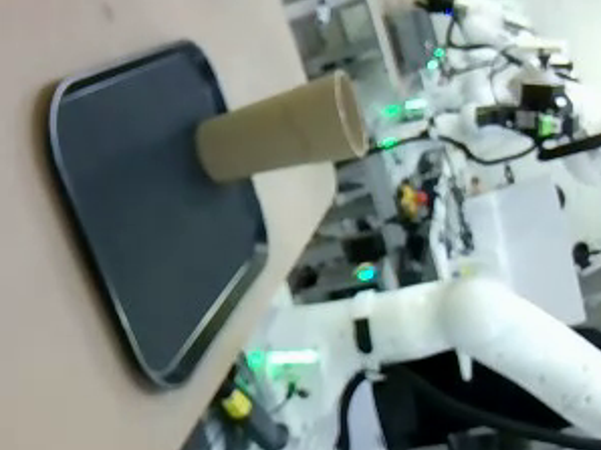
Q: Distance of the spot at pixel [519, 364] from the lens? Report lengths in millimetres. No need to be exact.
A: It's 995 millimeters away.
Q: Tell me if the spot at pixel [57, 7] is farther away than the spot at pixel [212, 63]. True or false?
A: False
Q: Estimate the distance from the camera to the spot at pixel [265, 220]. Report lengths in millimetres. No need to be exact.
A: The camera is 888 millimeters from the spot at pixel [265, 220].
